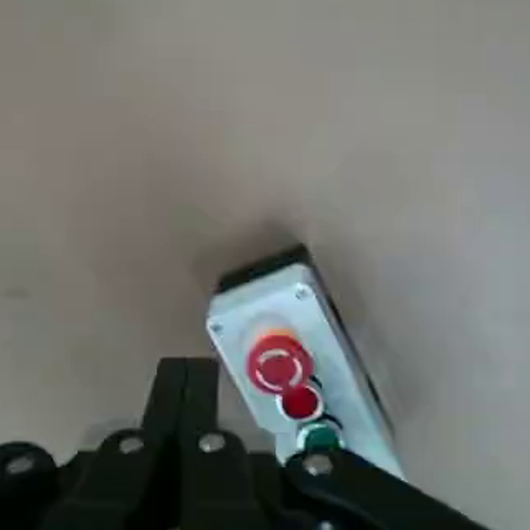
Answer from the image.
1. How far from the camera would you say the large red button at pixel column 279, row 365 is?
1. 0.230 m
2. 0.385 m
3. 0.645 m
2
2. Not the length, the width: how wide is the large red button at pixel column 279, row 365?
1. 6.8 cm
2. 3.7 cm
2
